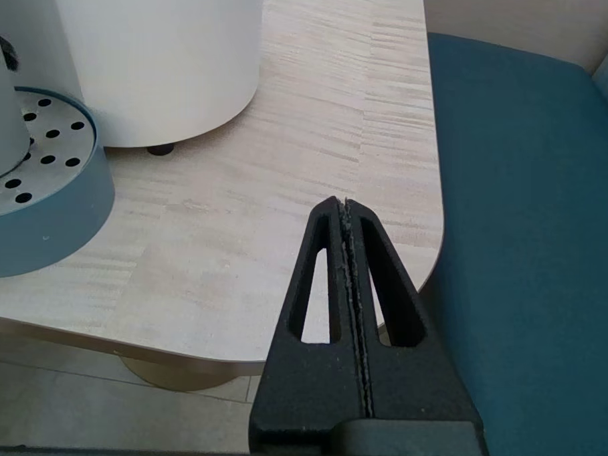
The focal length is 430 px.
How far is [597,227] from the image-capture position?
0.66 m

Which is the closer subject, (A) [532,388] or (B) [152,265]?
(B) [152,265]

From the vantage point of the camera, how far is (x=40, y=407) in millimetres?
866

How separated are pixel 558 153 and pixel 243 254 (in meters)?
0.71

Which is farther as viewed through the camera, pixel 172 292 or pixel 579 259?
pixel 579 259

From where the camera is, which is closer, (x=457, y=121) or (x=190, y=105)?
(x=190, y=105)

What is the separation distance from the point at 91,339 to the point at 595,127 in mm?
933

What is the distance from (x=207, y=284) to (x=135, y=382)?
0.79 m

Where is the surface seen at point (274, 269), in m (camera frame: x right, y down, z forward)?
(-0.018, 0.025, 0.259)

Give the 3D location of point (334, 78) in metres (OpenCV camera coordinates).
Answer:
(0.029, -0.144, 0.416)

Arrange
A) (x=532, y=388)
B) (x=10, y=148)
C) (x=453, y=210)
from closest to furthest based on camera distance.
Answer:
(x=10, y=148) < (x=532, y=388) < (x=453, y=210)

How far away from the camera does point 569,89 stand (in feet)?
2.96

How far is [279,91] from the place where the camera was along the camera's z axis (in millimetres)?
392

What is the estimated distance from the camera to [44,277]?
0.24 m

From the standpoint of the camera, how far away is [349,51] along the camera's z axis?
45.6 centimetres

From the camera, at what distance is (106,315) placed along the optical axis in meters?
0.23

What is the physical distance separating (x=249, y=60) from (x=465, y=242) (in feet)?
1.39

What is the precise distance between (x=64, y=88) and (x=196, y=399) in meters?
0.78

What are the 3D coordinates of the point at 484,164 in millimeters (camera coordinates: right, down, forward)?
(303, -106, 725)

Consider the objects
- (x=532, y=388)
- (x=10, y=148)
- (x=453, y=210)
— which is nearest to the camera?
(x=10, y=148)

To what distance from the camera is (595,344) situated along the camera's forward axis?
522mm

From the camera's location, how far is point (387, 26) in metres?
0.51

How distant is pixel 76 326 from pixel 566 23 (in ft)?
4.08
